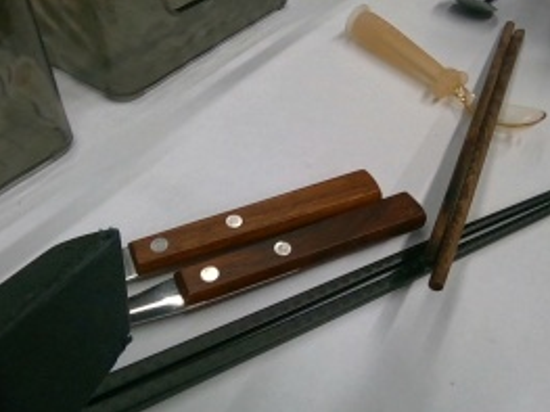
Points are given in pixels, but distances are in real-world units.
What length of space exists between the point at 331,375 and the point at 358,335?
17 millimetres

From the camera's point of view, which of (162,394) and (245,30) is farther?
(245,30)

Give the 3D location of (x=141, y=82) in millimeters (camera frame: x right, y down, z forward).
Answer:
(-64, -59, 224)

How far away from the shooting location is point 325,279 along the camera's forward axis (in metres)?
0.163

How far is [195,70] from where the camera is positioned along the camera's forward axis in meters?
0.244

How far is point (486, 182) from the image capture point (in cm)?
20.4

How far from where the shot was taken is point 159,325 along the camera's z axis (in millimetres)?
147

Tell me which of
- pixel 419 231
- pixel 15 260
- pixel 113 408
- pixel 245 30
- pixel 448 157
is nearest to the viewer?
pixel 113 408

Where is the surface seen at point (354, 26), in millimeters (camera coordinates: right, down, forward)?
(48, -109, 274)

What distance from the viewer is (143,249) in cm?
15.6

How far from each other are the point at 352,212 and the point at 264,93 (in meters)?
0.094

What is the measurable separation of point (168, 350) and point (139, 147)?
9.7 centimetres

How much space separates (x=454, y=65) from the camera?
10.76 inches

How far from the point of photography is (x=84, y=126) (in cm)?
20.8

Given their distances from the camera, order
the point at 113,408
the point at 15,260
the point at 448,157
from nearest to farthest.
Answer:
the point at 113,408 → the point at 15,260 → the point at 448,157

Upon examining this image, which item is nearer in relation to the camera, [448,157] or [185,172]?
[185,172]

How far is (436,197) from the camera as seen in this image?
196mm

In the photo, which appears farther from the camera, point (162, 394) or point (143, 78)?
point (143, 78)

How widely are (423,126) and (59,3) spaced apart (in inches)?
6.89

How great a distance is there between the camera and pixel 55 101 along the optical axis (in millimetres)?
182

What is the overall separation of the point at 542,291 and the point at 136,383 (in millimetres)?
148

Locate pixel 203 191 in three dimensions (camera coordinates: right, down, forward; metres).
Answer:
(-0.029, -0.006, 0.188)

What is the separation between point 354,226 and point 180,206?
68 millimetres
